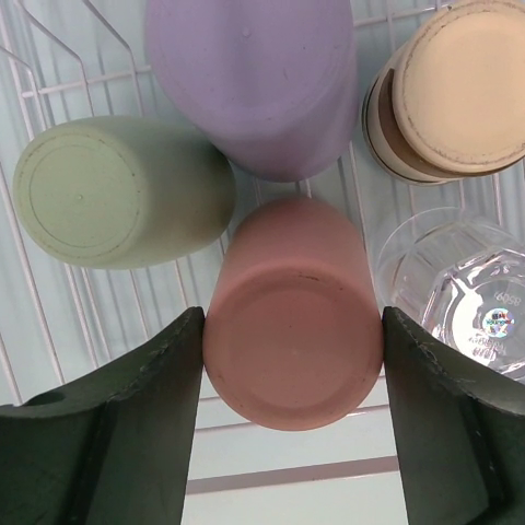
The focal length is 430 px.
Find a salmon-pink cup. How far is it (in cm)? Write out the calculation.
Location: (292, 275)
Edge pixels: (207, 312), (378, 312)
Size in pixels = 378 - 207 = 171 px
Actual size ≈ 5.6 cm
Depth = focal length · actual size / size in pixels = 430 · 5.6 / 171 = 14.1 cm
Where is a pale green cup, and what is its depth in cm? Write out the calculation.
Location: (113, 191)
Edge pixels: (123, 116), (123, 268)
Size in pixels = 268 - 116 = 152 px
Actual size ≈ 5.9 cm
Depth = focal length · actual size / size in pixels = 430 · 5.9 / 152 = 16.7 cm
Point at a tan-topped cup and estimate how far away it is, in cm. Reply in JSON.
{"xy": [473, 89], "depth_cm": 16.2}
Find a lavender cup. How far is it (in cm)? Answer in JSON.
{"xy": [255, 77], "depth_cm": 12.4}
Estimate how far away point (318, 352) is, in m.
0.138
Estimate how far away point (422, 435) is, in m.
0.096
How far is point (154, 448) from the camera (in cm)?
9.2
